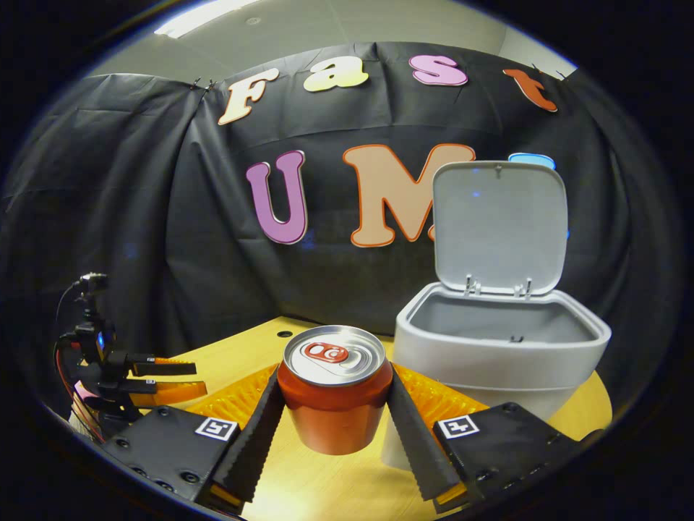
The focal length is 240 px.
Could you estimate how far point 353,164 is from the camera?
0.566m

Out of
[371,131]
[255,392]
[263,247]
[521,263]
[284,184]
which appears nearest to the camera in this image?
[255,392]

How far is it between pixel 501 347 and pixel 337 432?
0.126 m

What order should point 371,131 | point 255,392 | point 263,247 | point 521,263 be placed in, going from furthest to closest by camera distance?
1. point 263,247
2. point 371,131
3. point 521,263
4. point 255,392

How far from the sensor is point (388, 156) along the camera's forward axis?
1.761 feet

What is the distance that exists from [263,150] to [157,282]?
664mm

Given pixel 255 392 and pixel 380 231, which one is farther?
pixel 380 231

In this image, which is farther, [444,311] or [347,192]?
[347,192]

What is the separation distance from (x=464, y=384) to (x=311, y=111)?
0.812 metres

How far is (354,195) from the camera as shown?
1.975 feet

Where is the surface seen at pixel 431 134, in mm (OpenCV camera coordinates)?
(232, -383, 506)

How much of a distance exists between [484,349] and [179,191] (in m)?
0.971

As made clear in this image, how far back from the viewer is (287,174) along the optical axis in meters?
0.633

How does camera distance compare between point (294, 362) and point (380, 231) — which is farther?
point (380, 231)

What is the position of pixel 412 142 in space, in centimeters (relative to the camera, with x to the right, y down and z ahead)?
(17.7, -35.7, 52.3)

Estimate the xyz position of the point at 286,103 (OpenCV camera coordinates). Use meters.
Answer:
(-0.197, -0.617, 0.601)

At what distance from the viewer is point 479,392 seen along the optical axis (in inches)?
5.29

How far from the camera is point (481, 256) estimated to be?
0.281 m

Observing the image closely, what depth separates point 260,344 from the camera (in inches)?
24.13

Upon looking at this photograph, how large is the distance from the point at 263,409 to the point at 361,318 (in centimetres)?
65.2

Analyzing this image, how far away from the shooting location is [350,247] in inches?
25.63

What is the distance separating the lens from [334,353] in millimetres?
112

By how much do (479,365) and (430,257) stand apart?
486 millimetres
